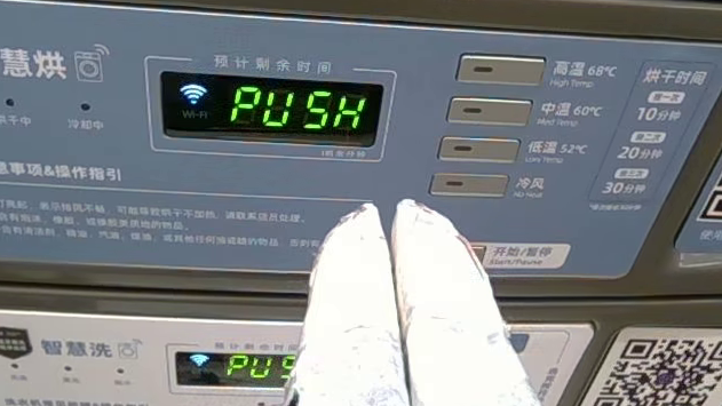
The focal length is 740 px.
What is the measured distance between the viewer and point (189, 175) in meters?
0.253

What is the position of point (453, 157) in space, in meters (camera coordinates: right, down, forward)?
(0.032, -0.016, 0.261)

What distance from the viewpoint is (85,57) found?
0.222 meters

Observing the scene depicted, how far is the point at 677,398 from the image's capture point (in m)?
0.385

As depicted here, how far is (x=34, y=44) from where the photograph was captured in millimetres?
218

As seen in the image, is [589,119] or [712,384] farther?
[712,384]

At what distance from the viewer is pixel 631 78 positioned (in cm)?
25.0

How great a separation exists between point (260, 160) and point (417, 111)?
0.055 metres

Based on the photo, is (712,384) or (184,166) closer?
(184,166)

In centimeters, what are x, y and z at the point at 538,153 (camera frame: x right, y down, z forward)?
(6.2, -1.7, 26.5)

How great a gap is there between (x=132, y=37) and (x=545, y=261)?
0.588 feet

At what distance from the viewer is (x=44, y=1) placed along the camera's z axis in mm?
210

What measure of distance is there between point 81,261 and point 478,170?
15.1 cm

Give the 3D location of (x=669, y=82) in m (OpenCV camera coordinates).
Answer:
(0.102, -0.040, 0.254)

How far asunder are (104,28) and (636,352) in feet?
0.907

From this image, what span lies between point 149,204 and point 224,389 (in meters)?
0.114

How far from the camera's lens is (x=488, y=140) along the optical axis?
0.847 feet

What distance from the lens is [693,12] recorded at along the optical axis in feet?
0.784

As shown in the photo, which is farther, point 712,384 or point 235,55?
point 712,384

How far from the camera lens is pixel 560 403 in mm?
371

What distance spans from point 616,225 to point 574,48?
86mm
